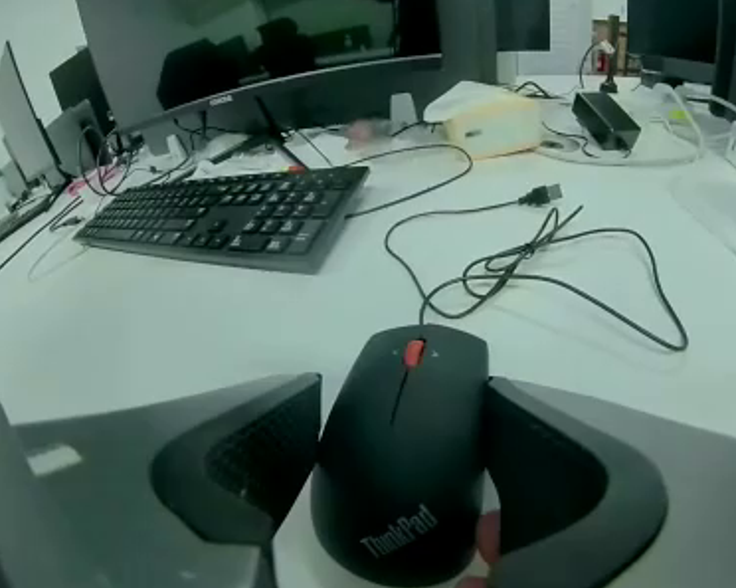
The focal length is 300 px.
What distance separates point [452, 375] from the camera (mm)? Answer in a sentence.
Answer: The camera sees point [452, 375] at a depth of 110 millimeters.
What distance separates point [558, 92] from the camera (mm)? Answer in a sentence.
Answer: The camera sees point [558, 92] at a depth of 464 millimeters.
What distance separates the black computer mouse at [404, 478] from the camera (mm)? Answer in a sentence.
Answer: The camera sees the black computer mouse at [404, 478] at a depth of 91 millimeters.
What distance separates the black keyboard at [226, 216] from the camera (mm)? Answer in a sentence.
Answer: The camera sees the black keyboard at [226, 216] at a depth of 258 millimeters.
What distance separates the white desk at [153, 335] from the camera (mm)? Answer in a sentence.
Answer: The camera sees the white desk at [153, 335] at a depth of 199 millimeters.
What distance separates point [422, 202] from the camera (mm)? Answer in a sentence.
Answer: The camera sees point [422, 202] at a depth of 248 millimeters.
